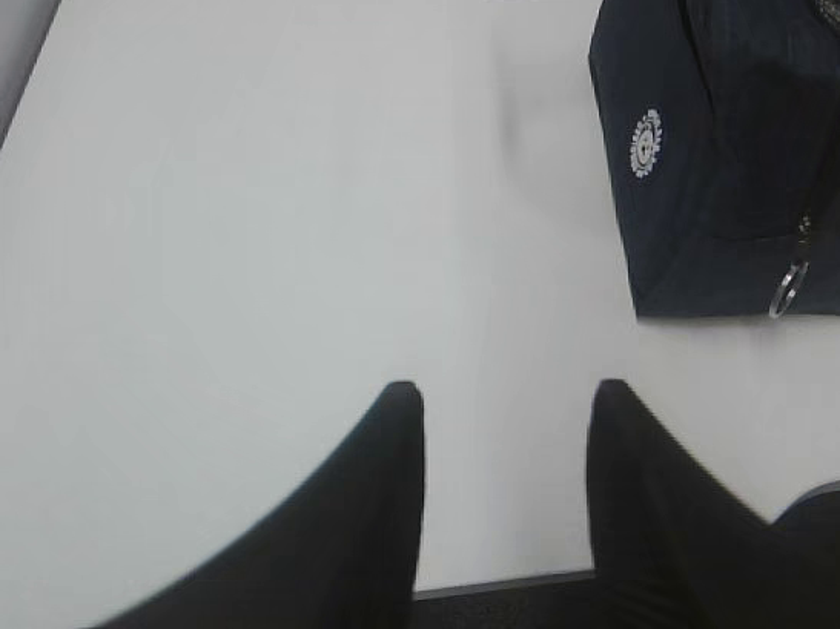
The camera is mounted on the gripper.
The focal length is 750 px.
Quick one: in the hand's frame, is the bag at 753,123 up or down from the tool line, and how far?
up by 0.01 meters

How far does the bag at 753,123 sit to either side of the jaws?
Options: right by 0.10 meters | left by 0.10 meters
right by 0.10 meters

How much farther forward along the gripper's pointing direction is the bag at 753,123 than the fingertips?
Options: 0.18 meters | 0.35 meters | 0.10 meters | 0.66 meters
0.18 meters

